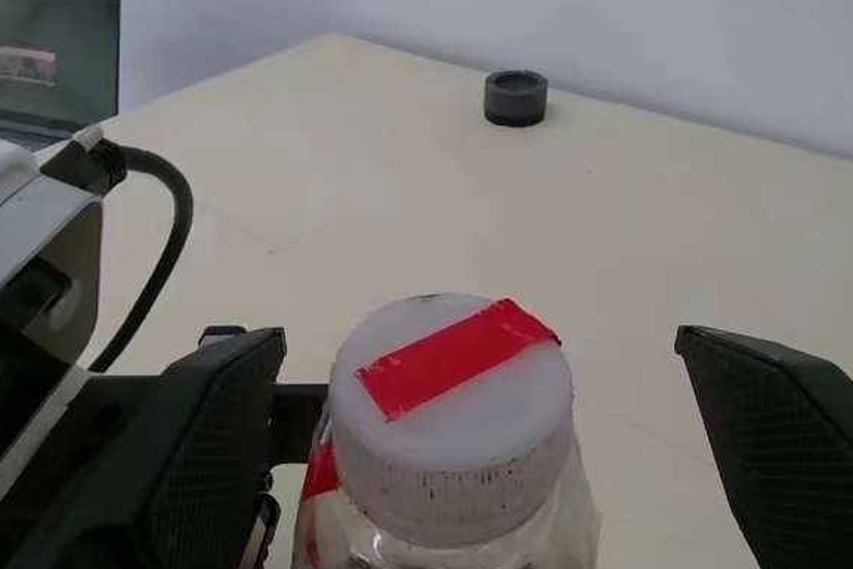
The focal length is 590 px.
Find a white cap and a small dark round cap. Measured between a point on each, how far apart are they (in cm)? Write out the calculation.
White cap: at (451, 475), depth ≈ 8.3 cm
Small dark round cap: at (516, 95), depth ≈ 56.0 cm
Gap across the image ≈ 23.4 cm
Depth gap = 56.0 - 8.3 = 47.7 cm
Straight-line distance = √(gap across the image² + depth gap²) = √(23.4² + 47.7²) = 53.1 cm
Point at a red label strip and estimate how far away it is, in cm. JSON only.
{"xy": [416, 373], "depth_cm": 9.3}
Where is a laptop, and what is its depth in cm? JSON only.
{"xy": [37, 46], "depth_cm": 87.2}
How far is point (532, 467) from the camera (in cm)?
8.7
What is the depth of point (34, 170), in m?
0.102
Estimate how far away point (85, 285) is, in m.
0.117
